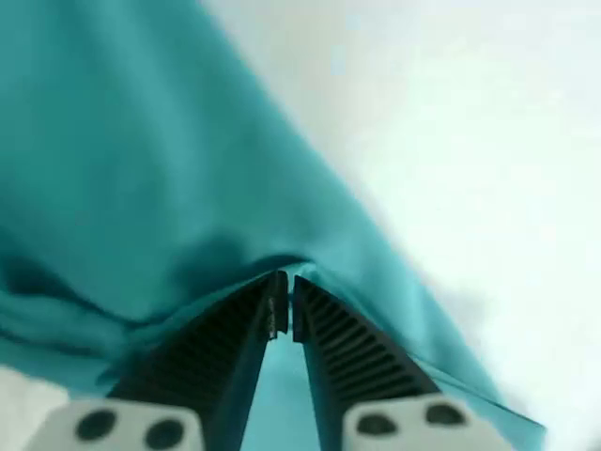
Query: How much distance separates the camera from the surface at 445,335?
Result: I'd say 0.161 m.
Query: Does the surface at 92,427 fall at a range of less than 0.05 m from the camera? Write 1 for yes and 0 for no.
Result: 0
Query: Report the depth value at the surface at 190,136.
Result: 0.135 m or so.
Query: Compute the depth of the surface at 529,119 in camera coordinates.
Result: About 0.146 m from the camera.
